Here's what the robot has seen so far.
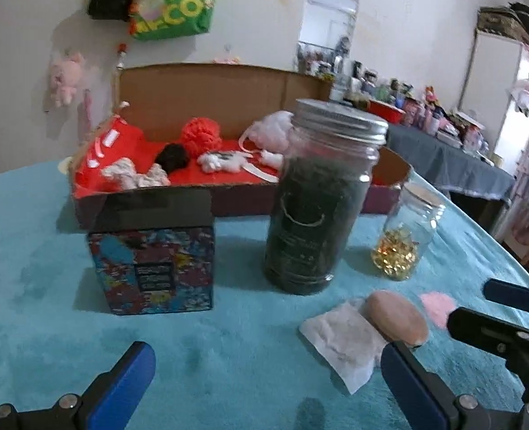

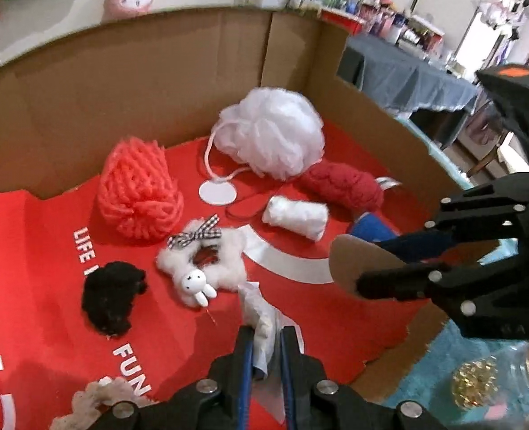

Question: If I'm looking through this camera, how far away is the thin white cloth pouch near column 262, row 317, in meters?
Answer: Somewhere near 0.117 m.

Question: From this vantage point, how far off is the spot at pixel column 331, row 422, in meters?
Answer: Depth: 0.058 m.

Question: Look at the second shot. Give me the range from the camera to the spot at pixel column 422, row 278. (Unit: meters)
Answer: I'd say 0.121 m.

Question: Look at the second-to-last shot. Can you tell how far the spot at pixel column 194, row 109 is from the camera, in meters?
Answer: Depth: 0.428 m.

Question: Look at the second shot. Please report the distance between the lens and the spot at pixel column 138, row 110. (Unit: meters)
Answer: Maybe 0.206 m.

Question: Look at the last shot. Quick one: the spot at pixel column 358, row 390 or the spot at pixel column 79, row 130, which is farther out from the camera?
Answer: The spot at pixel column 79, row 130.

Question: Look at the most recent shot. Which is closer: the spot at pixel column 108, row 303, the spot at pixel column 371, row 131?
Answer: The spot at pixel column 108, row 303 is the nearer one.

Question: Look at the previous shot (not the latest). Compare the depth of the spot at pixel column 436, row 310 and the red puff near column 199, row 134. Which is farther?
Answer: The red puff near column 199, row 134.

